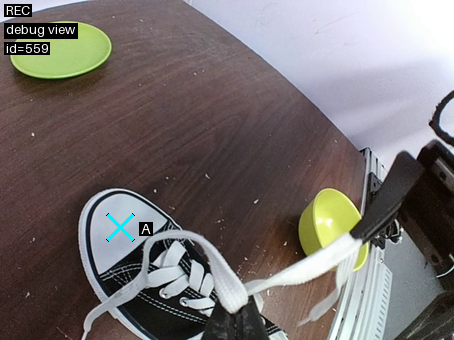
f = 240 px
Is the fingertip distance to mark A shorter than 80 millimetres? No.
